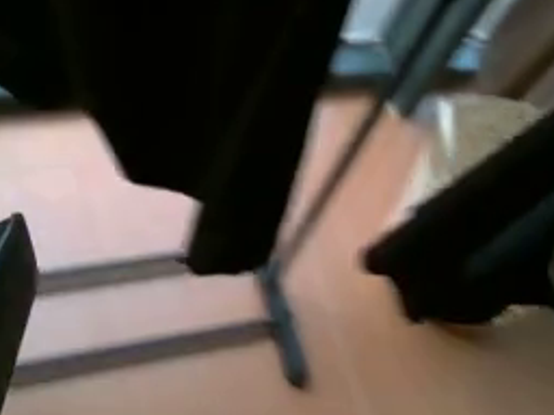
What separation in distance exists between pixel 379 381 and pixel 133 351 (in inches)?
18.70

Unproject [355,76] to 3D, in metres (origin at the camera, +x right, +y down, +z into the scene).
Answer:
(0.184, -0.311, 1.724)

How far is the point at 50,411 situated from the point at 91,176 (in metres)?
0.49

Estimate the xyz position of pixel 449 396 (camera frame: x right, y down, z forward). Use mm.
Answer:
(334, 372, 1365)

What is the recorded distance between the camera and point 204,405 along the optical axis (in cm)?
122.3

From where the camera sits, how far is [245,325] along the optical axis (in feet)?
4.36

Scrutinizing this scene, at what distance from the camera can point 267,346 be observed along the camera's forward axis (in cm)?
131.9

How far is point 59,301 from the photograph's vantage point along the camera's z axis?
125.1 cm

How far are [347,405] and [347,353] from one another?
0.11m

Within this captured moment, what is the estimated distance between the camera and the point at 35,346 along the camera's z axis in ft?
3.93

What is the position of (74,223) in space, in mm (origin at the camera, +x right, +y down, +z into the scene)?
(-395, 32, 1347)

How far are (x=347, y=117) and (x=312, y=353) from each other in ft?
2.07

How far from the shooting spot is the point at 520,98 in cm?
169.5

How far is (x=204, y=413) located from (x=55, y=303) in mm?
336

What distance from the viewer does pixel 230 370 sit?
4.174ft

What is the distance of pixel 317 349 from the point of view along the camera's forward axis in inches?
52.99

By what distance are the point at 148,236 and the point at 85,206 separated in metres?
0.14

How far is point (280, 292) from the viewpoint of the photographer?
1.38 m
